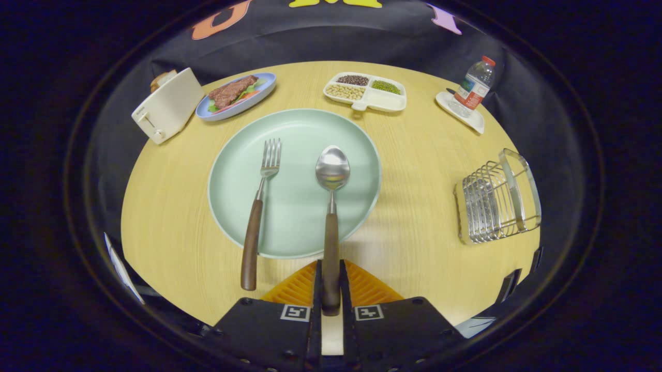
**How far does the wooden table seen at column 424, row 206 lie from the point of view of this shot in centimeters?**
18.5

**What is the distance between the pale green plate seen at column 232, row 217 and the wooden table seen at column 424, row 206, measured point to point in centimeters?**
23.0

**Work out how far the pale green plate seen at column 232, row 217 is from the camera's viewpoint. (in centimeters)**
16.4

